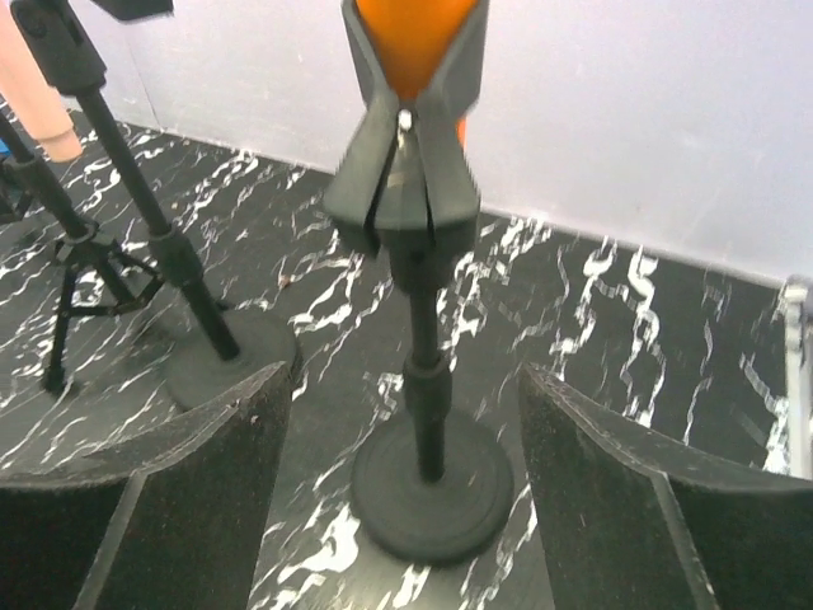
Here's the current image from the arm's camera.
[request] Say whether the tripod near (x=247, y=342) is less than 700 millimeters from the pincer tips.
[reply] Yes
